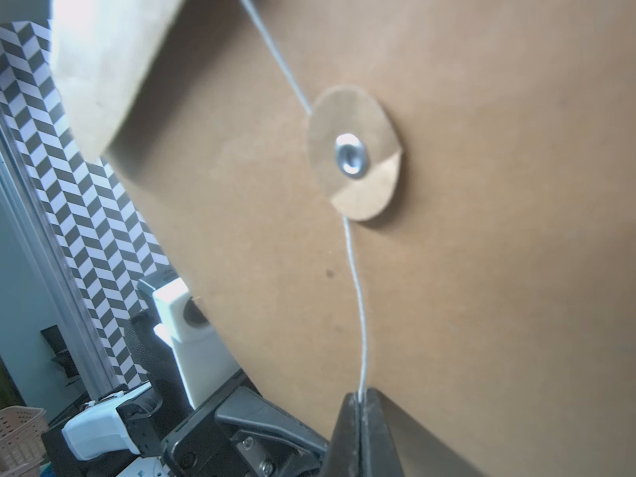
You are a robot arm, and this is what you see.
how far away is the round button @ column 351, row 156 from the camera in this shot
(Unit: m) 0.054 meters
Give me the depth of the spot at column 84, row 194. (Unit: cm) 51.8 centimeters
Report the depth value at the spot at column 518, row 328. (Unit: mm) 50 millimeters
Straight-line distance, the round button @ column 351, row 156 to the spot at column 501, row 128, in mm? 26 millimeters
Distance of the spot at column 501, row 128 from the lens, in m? 0.039 meters
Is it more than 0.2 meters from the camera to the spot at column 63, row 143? yes
